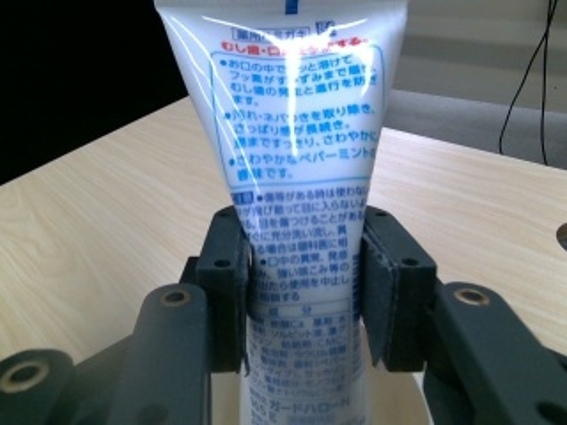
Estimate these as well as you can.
distance from camera to the spot at (199, 137) = 19.9 inches
3D distance between the white tube at (293, 149) and the spot at (85, 339) = 9.9 inches
camera range to the white tube at (293, 149) = 3.3 inches
